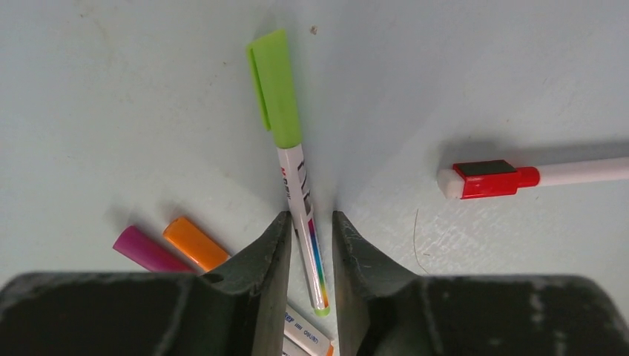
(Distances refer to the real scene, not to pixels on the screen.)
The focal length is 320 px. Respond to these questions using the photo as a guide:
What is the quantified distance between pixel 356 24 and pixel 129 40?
8.2 centimetres

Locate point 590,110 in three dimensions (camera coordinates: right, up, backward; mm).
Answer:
(113, 29, -131)

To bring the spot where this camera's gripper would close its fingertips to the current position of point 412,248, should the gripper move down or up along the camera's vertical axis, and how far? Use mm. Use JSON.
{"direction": "down", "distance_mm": 18}

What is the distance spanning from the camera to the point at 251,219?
0.15 meters

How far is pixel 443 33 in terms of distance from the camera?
11.6 cm

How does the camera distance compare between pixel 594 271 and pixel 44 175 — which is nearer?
pixel 44 175

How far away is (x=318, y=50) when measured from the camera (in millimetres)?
117

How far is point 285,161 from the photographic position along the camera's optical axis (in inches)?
5.15

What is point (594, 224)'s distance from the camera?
0.16 m

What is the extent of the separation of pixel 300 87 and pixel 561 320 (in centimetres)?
10.9

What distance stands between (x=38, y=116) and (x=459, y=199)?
0.18m

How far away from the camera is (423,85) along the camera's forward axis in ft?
0.41

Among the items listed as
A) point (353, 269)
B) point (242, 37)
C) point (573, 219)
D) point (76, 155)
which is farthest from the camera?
point (573, 219)

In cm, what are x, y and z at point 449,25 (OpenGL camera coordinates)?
(4.8, 5.5, -11.4)

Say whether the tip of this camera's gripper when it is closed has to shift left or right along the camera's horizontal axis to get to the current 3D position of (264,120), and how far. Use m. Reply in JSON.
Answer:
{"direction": "left", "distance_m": 0.018}

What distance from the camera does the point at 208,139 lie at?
0.13 m

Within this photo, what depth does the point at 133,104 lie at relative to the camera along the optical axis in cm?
12.5

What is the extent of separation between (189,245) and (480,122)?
139 millimetres

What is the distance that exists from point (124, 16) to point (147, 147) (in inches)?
1.94

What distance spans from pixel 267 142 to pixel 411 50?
0.217 feet

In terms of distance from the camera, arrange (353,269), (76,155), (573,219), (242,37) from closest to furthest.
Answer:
(353,269)
(242,37)
(76,155)
(573,219)

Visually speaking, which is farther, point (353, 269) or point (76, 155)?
point (76, 155)

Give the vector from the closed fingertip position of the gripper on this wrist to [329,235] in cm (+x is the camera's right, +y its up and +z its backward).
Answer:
(0.9, -1.0, -0.9)

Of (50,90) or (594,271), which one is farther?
(594,271)

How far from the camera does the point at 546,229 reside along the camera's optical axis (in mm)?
160

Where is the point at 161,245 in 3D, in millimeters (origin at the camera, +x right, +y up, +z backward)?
(-77, -33, -156)

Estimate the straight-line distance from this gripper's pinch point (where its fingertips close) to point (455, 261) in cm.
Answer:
8.3
